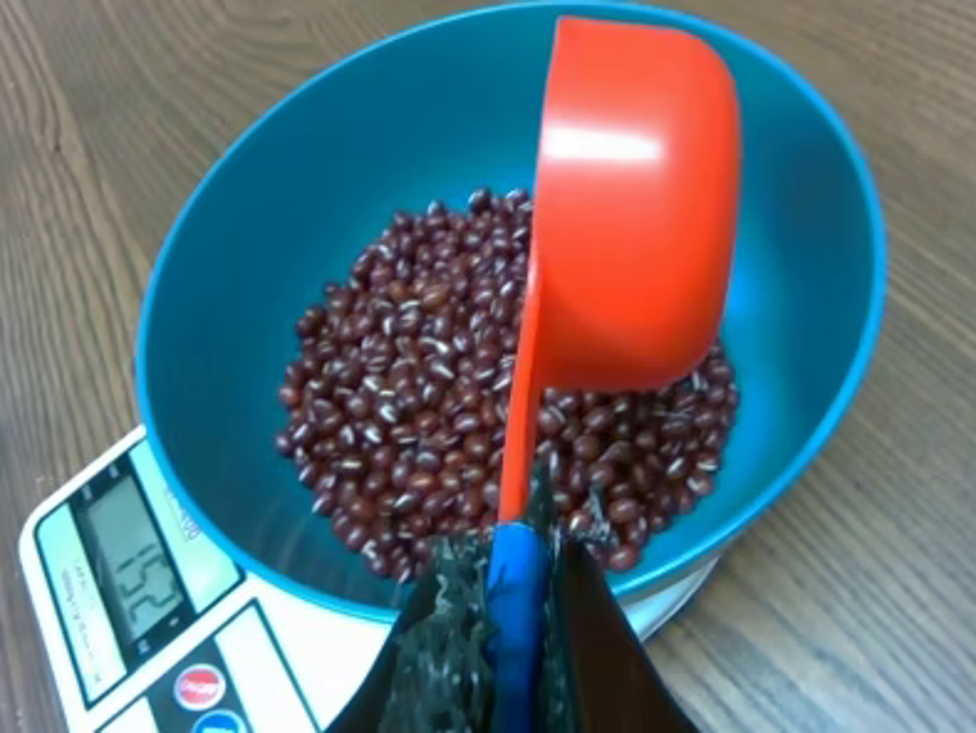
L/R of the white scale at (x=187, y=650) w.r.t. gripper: left
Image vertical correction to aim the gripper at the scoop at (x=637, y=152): up
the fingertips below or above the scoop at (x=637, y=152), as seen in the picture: below
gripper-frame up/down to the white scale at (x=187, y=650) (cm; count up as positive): -11
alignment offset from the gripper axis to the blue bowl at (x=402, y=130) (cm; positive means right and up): (-4, 1)
